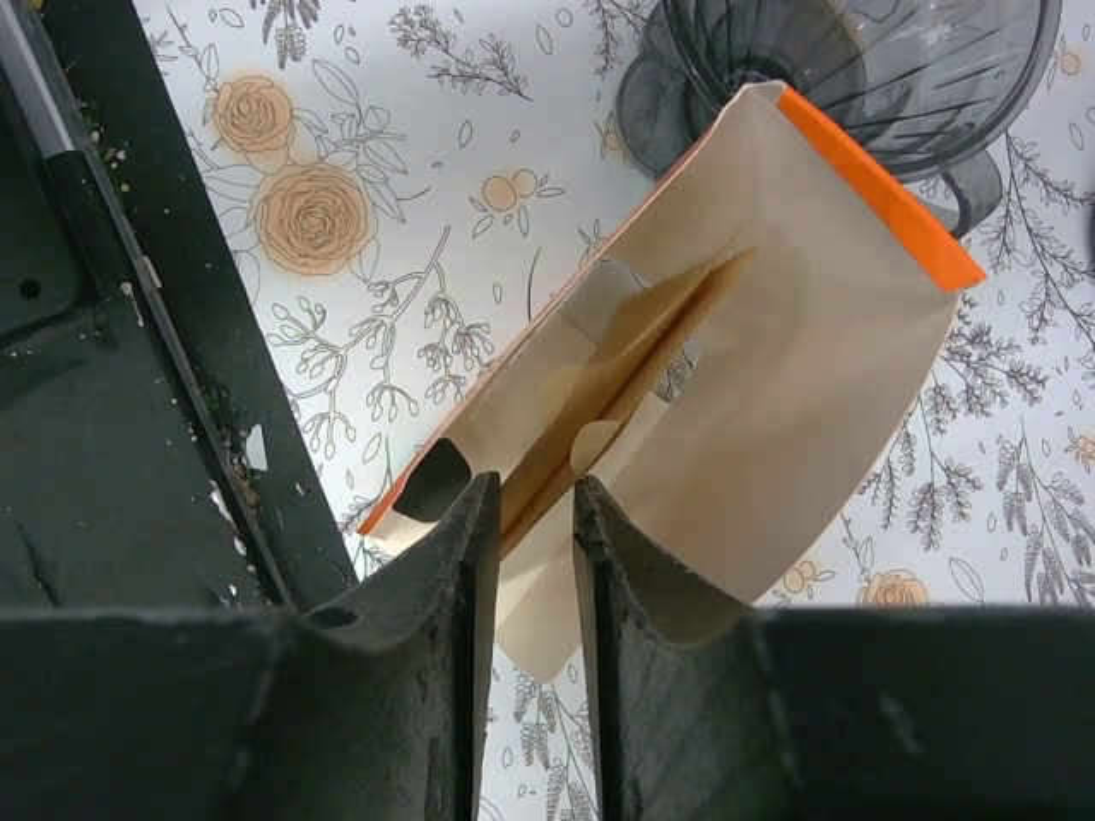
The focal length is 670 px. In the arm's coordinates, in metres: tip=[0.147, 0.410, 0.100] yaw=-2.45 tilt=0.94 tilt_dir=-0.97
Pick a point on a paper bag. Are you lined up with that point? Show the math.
Paper bag: at (781, 274)
Going straight down, the gripper lands at: (527, 487)
Error right in the picture: about 0.046 m
Error up in the picture: about 0.043 m
Picture right, in the arm's axes = (cos(yaw), sin(yaw)) = (cos(-2.45), sin(-2.45)) = (-0.770, -0.638)
Picture up, in the arm's axes = (-sin(yaw), cos(yaw)) = (0.638, -0.770)
Move = error right * picture right + error up * picture up = 0.046 * (-0.770, -0.638) + 0.043 * (0.638, -0.770) = (-0.008, -0.062) m
New position = tip + move = (0.147, 0.410) + (-0.008, -0.062) = (0.139, 0.348) m
Length of the move = sqrt((-0.008)^2 + (-0.062)^2) = 0.063 m
Lined up (within 0.02 m)? 0.063 >= 0.02, so no
